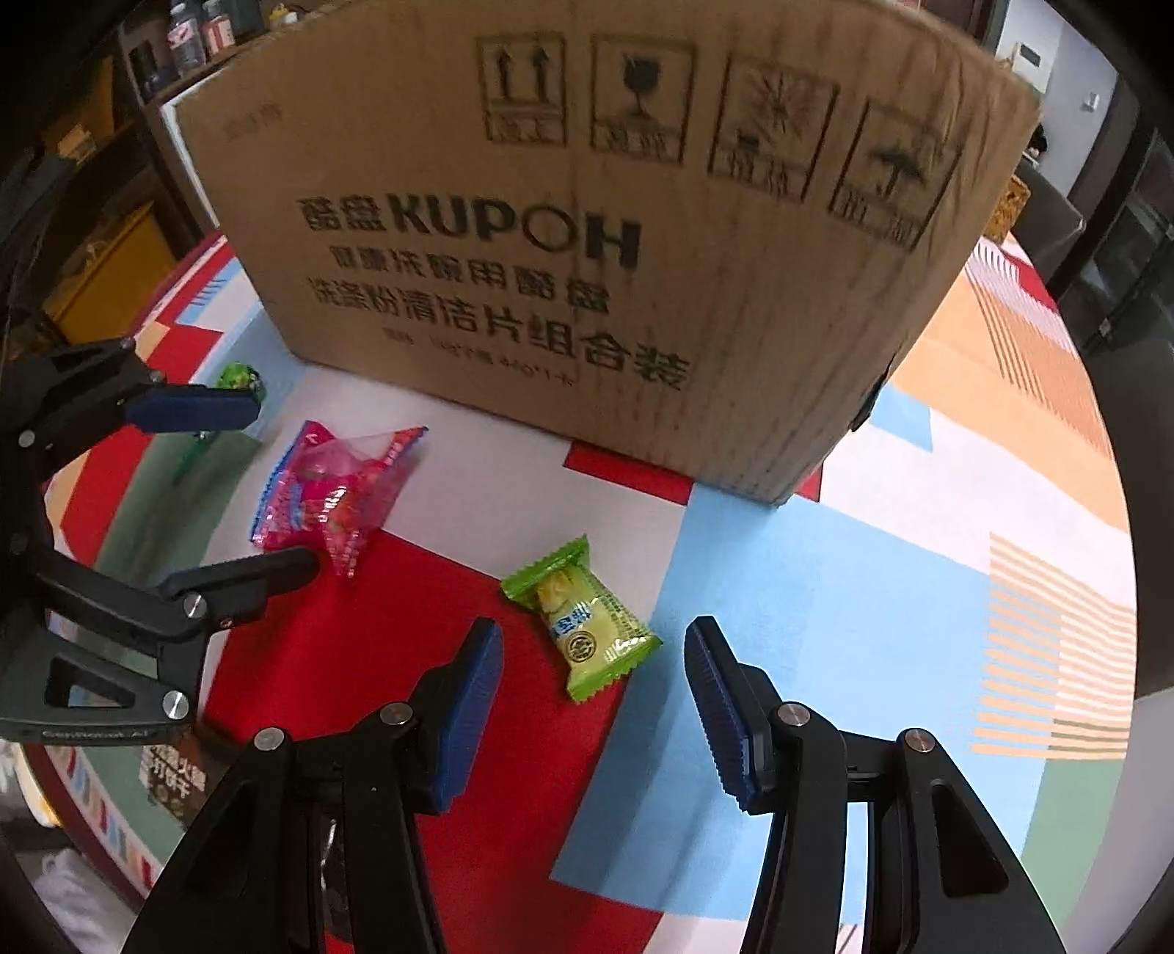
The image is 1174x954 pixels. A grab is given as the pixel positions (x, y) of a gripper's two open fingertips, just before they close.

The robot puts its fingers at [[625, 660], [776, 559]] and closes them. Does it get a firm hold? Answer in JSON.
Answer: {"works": false, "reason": "finger_hits_object"}

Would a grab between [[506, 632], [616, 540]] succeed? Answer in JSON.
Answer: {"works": true}

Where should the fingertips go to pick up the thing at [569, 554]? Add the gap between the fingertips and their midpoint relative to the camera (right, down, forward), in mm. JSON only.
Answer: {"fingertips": [[539, 530], [624, 719]], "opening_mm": 66, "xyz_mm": [-4, 36, 136]}

